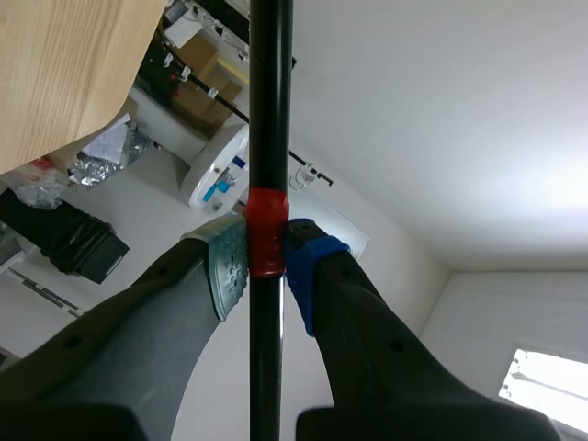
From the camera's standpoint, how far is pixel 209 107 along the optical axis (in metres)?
2.196

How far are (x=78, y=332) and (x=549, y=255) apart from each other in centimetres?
244.8

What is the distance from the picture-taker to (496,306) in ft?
7.439

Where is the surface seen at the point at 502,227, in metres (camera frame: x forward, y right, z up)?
(2.036, 1.155, -0.051)

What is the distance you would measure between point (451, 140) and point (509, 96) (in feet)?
1.199

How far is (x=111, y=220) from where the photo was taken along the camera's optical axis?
2.166 metres

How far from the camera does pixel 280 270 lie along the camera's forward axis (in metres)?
0.125

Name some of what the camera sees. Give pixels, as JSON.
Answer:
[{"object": "red band", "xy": [266, 243]}]

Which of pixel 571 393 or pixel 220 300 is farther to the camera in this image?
pixel 571 393

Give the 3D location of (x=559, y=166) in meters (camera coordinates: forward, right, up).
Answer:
(1.471, 1.076, 0.214)

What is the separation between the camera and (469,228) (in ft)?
7.306

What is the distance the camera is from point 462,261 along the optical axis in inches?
103.87

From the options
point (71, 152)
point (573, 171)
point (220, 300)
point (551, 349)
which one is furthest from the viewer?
point (551, 349)

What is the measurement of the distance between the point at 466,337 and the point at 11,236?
269.2cm

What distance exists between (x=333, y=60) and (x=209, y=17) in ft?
2.010

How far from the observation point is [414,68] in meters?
1.441

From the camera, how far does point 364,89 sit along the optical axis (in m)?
1.689

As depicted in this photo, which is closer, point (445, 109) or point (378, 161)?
point (445, 109)
